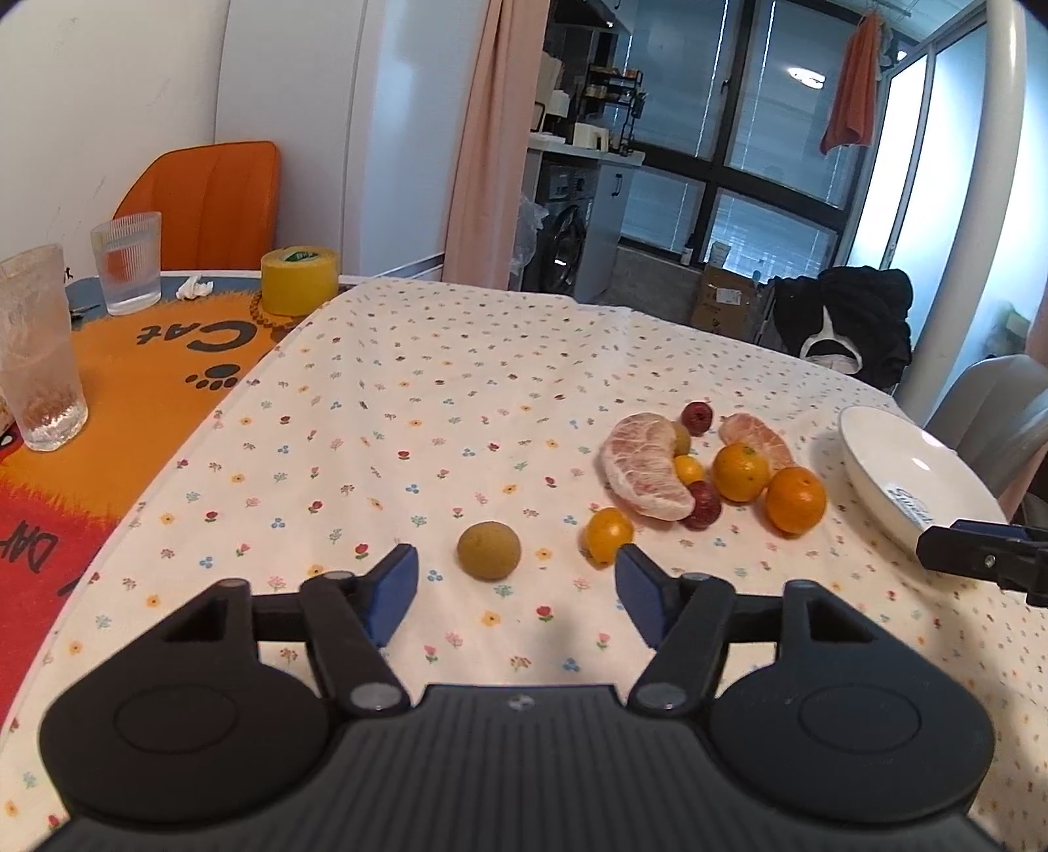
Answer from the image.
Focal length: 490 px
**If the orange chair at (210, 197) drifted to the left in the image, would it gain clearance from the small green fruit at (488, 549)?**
yes

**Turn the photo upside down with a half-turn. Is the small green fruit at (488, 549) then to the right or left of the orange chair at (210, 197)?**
left

